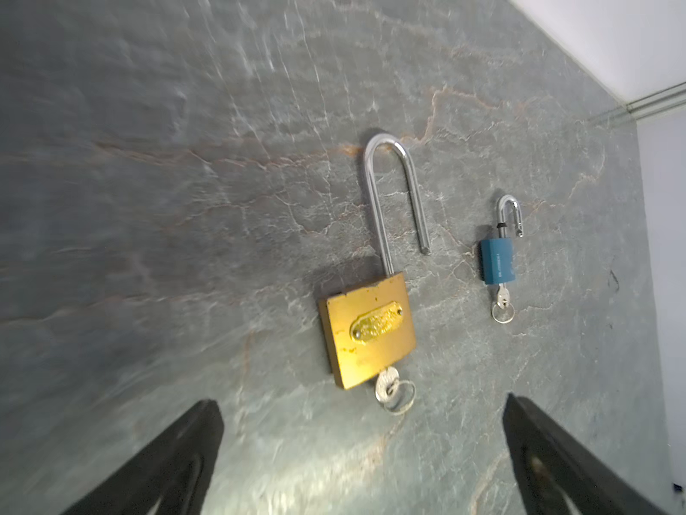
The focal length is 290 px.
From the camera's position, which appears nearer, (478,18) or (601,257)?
(478,18)

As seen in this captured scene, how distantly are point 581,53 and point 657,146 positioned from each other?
33.5cm

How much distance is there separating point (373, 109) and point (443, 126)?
0.225 feet

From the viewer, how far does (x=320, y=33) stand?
171 mm

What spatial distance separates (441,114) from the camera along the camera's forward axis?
0.222m

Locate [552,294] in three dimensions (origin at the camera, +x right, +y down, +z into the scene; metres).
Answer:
(0.222, 0.037, 0.295)

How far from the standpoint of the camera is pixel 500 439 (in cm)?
23.4

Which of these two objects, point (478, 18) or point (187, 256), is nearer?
point (187, 256)

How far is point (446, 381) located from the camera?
206mm

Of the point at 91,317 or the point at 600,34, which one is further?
the point at 600,34

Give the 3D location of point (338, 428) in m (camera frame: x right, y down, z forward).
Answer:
(-0.002, 0.088, 0.162)

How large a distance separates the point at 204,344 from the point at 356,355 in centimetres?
7.3

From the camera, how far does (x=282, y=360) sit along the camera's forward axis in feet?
0.487

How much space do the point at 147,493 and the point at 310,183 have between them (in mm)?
131

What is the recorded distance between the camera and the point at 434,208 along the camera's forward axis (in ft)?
0.695

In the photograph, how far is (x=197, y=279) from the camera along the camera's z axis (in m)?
0.132

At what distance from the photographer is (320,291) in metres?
0.162

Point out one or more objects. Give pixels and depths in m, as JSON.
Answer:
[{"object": "brass padlock", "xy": [368, 332], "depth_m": 0.157}]
